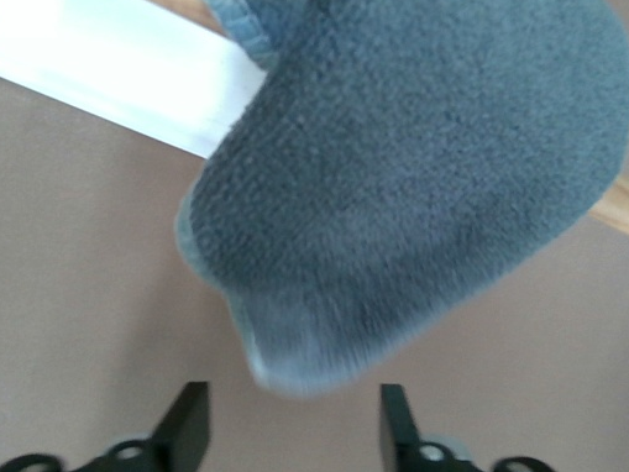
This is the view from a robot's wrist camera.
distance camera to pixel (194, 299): 23.0cm
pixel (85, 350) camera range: 22.2cm
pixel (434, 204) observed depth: 10.8cm
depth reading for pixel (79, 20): 19.0cm
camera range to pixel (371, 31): 9.1cm
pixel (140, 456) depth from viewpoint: 11.4cm
